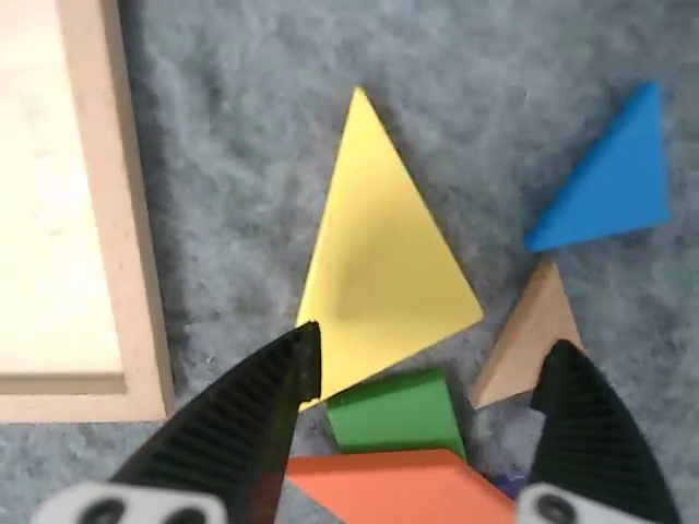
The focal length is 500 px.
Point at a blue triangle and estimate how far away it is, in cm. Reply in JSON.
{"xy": [612, 185], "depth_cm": 12.0}
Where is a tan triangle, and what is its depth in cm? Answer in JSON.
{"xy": [529, 345], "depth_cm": 13.6}
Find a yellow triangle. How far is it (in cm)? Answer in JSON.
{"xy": [382, 250], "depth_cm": 12.9}
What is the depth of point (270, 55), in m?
0.119
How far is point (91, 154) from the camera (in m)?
0.117
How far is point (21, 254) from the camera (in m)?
0.134
